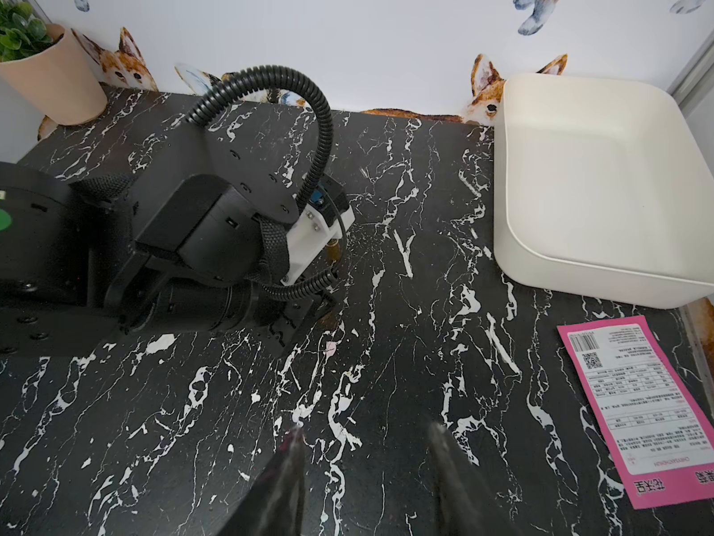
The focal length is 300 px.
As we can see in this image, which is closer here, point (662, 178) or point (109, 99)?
point (662, 178)

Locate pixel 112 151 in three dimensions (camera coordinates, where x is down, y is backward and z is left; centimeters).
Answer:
(-20.6, -59.1, 46.3)

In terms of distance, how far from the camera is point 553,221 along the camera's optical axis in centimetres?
43.8

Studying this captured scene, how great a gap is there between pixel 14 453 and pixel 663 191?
0.881 meters

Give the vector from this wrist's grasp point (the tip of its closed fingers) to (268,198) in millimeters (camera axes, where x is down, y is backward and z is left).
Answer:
(-89, -82, 55)

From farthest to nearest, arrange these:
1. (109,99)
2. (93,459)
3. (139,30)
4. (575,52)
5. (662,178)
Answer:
(109,99)
(139,30)
(575,52)
(662,178)
(93,459)

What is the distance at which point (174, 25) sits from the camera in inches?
23.76

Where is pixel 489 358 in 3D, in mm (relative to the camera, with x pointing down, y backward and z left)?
(101, -351, -159)

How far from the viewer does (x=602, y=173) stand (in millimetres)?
475

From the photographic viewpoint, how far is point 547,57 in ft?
1.590

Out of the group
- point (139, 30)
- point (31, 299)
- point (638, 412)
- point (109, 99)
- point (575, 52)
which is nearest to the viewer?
point (31, 299)

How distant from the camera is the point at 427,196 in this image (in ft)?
1.585

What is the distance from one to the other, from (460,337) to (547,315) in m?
0.116

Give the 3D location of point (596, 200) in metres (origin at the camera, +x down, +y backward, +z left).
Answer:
(-0.097, -0.449, -0.372)

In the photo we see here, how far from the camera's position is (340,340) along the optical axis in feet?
1.235

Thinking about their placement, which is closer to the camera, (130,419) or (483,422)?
(483,422)

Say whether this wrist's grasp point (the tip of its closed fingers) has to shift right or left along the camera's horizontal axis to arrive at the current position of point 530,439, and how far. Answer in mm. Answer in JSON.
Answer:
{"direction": "right", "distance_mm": 180}

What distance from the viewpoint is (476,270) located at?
411 millimetres

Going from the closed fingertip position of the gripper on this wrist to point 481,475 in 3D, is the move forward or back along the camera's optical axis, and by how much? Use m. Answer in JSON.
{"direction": "back", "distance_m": 0.025}

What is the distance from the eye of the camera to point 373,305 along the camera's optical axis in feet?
1.300

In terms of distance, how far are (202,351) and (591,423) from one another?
0.454m

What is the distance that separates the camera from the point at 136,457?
330 millimetres

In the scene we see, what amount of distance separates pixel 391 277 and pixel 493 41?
40.7 centimetres

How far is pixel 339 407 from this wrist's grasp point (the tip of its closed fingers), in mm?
262

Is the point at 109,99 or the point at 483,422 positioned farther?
the point at 109,99

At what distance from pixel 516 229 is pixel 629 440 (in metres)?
0.263

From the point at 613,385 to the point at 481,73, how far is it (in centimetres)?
49.3
